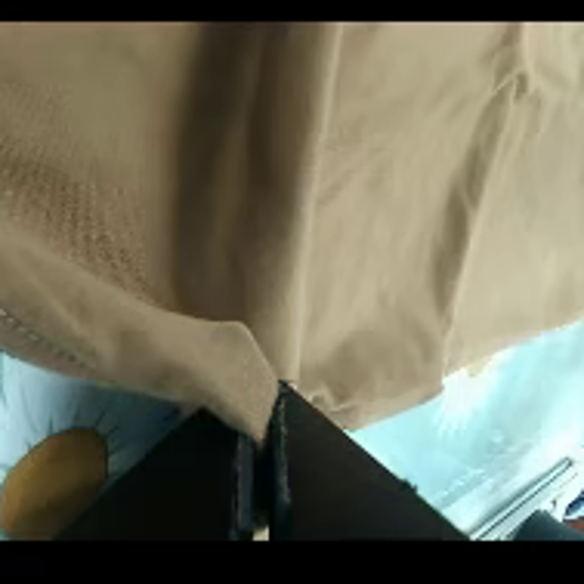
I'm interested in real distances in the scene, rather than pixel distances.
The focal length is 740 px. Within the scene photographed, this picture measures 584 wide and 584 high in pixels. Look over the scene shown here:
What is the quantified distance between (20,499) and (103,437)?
0.099ft

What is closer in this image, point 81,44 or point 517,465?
point 81,44

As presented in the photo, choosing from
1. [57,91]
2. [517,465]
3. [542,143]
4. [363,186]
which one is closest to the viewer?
[57,91]

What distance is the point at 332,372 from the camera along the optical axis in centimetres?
31.5

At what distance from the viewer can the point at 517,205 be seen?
0.42 metres

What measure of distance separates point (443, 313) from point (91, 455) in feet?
0.62

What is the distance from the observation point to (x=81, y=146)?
0.19 m

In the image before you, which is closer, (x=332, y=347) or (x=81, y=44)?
(x=81, y=44)

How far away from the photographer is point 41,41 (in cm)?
17.0

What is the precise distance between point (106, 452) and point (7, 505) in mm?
34

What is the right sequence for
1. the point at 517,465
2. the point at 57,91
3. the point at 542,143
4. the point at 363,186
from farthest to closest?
the point at 517,465
the point at 542,143
the point at 363,186
the point at 57,91

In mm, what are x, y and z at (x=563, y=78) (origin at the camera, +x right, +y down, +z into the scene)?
(143, -113, 396)

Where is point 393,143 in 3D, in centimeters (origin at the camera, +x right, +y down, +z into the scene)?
(4.1, -5.9, 29.8)

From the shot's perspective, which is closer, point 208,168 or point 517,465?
point 208,168

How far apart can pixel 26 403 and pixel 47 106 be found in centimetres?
8.0

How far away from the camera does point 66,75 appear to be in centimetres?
17.8

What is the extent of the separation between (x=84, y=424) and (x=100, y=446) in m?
0.01

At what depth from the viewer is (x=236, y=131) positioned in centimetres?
23.0

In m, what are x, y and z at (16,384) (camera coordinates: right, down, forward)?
(-0.074, 0.025, 0.197)

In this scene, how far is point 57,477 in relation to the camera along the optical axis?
21.9cm

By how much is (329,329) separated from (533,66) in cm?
17.1

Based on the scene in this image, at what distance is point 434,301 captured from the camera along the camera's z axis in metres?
0.35

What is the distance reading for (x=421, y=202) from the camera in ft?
1.07
